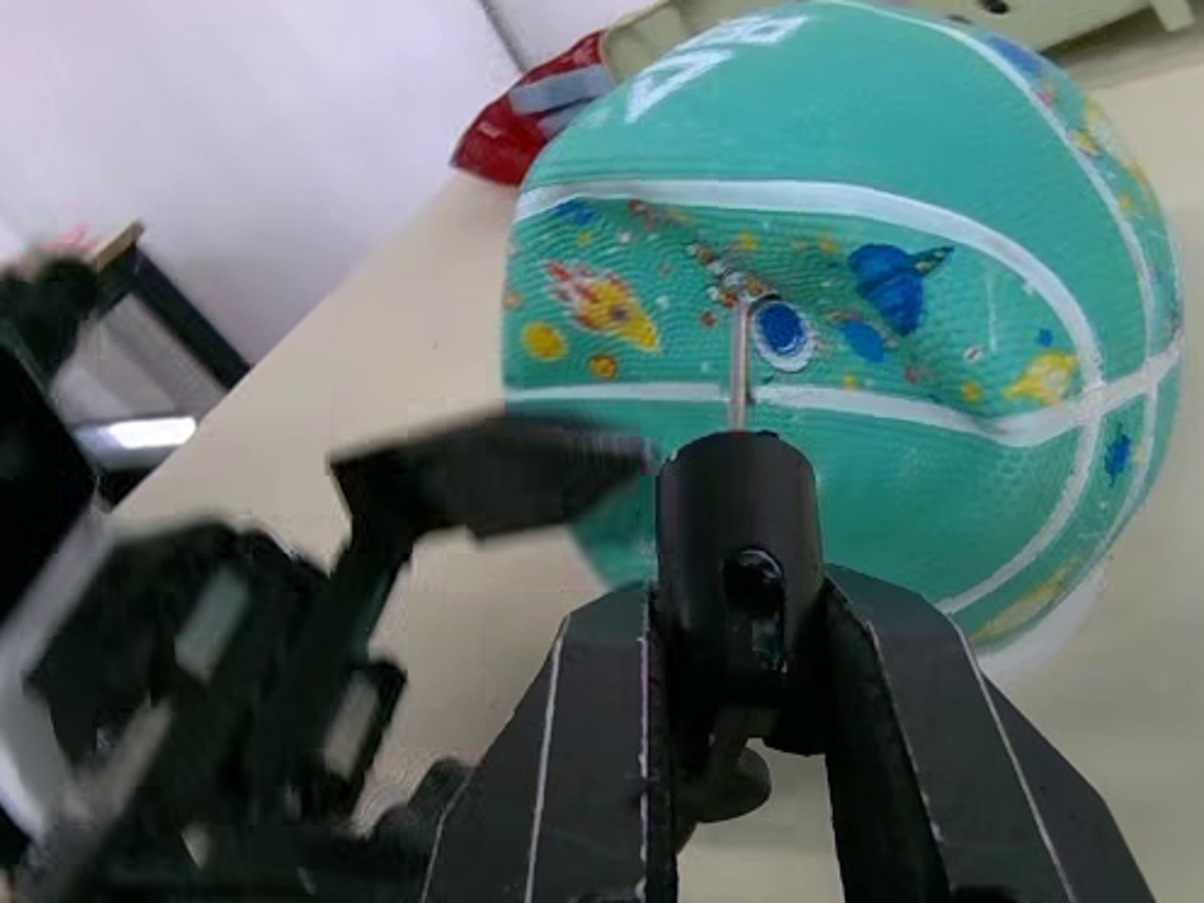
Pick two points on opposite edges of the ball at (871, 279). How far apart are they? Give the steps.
True size ≈ 15.2 cm
Opposite edges: (572, 124), (1168, 434)
Size in the image = √((1168 - 572)² + (434 - 124)²) = 672 px
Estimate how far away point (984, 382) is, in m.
0.176
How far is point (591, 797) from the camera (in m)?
0.066
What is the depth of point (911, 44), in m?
0.188
